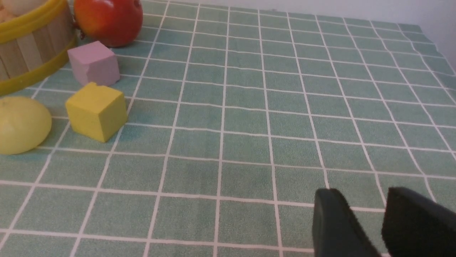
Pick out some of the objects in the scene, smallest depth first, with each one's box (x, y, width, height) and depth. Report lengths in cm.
yellow potato: [0, 96, 52, 59]; 26.1 cm
yellow cube: [66, 82, 62, 60]; 27.2 cm
pink cube: [68, 41, 52, 45]; 32.5 cm
wooden basket: [0, 0, 77, 96]; 32.7 cm
red apple: [74, 0, 69, 47]; 37.1 cm

